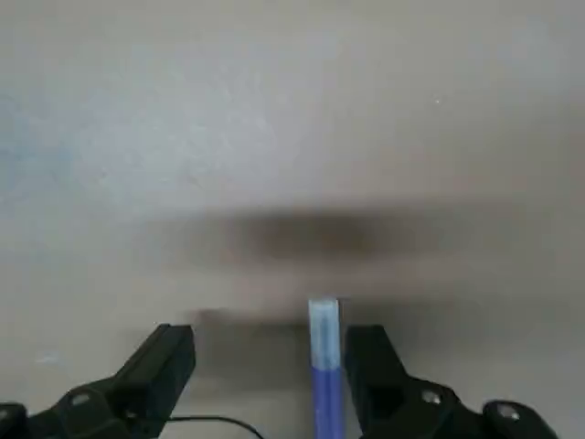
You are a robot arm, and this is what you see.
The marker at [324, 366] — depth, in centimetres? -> 18.9
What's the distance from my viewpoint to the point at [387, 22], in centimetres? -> 17.7
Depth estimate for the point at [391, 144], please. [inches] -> 7.2
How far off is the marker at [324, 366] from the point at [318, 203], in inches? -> 3.4
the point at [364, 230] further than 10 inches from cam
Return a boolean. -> false
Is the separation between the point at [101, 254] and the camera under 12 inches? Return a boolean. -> true
